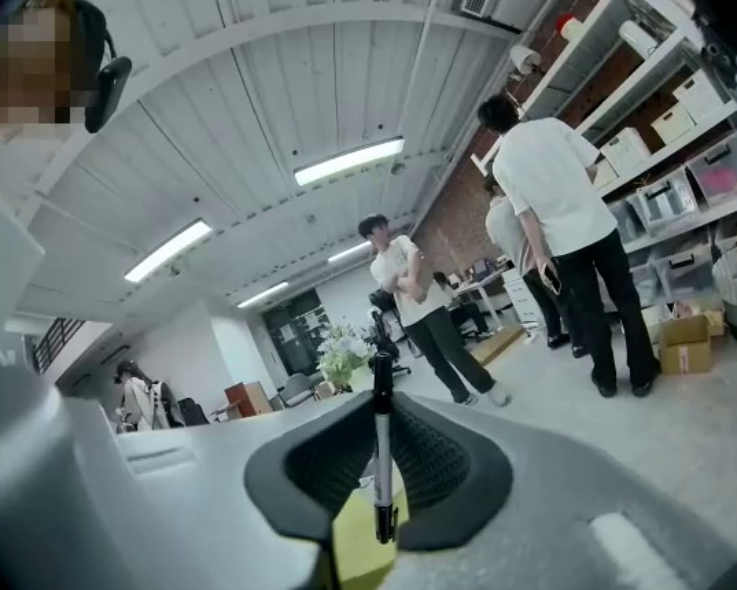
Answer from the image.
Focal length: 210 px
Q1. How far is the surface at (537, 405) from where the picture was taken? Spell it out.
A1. ninety-eight centimetres

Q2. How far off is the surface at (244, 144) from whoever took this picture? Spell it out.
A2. one hundred fifty-three centimetres

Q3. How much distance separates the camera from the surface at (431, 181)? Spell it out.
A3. three hundred sixty-two centimetres

